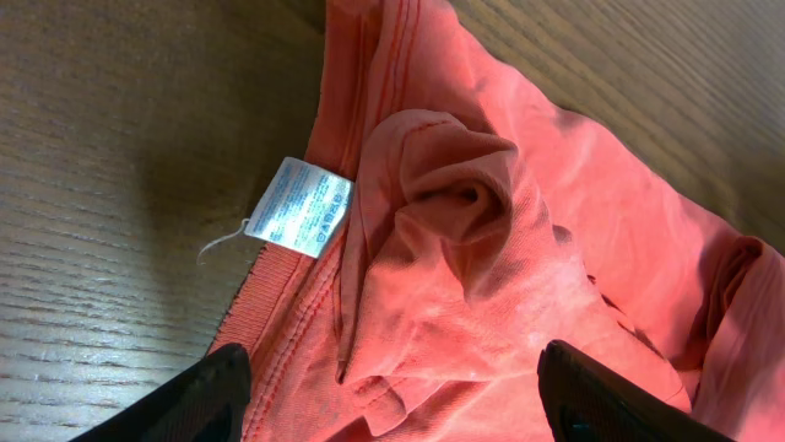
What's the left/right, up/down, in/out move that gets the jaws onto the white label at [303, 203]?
3.2 cm left, 1.7 cm up, 5.8 cm forward
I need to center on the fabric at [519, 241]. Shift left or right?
Right
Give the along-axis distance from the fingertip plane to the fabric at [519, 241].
4.9 cm
